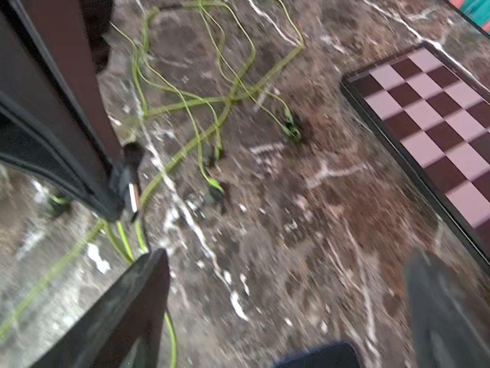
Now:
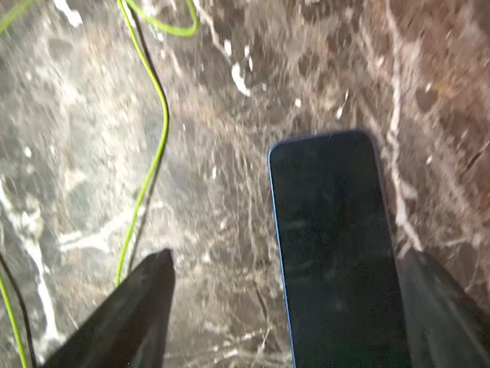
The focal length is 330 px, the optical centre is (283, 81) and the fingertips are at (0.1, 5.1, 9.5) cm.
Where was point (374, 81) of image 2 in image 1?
[348, 292]
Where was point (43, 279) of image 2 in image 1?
out of view
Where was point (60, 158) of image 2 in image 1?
out of view
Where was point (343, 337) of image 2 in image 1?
out of view
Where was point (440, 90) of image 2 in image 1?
[401, 293]
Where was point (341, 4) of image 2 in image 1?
[313, 228]
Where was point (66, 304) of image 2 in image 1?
out of view
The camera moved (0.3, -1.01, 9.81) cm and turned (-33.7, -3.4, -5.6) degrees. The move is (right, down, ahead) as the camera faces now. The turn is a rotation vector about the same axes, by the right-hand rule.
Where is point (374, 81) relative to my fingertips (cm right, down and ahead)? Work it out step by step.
Same point in image 1: (348, 292)
Lens distortion: small, but non-square pixels can throw off triangulation
Estimated depth ~ 23.1 cm
Right of the camera = (x - centre x) * depth / focal length = (374 - 283) * 23.1 / 330 = 6.4 cm
Down from the camera = (y - centre y) * depth / focal length = (81 - 81) * 23.1 / 330 = 0.0 cm
Offset = (right, down, depth) - fingertips = (6.4, 0.0, 23.1) - (0.1, 5.1, 9.5) = (6.3, -5.1, 13.6) cm
Between the fingers? no
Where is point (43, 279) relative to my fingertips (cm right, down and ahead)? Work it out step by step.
Same point in image 1: out of view, so can't triangulate
Estimated depth ~ 20.7 cm
Right of the camera ~ -15.1 cm
Down from the camera ~ 11.6 cm
Offset = (right, down, depth) - fingertips = (-15.1, 11.6, 20.7) - (0.1, 5.1, 9.5) = (-15.2, 6.5, 11.2) cm
Between the fingers? no
